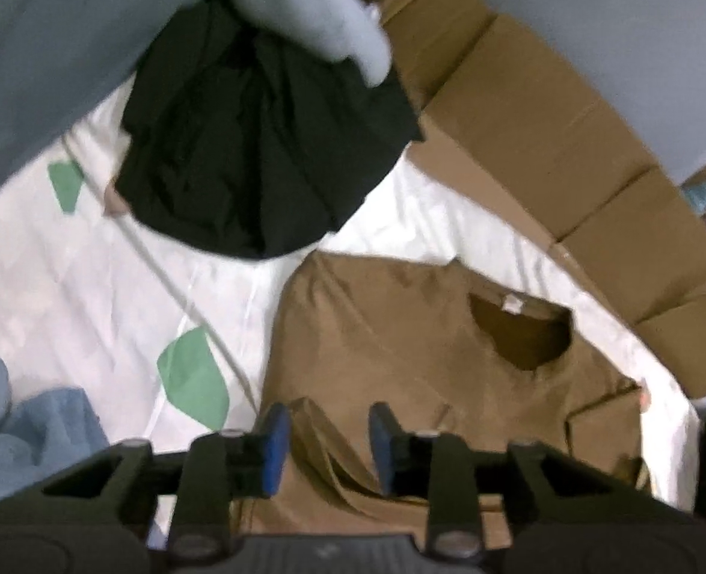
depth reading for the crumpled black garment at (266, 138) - 35.2 centimetres
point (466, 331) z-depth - 42.9 centimetres
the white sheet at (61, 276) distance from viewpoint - 28.8 centimetres
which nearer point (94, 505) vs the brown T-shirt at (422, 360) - Point (94, 505)
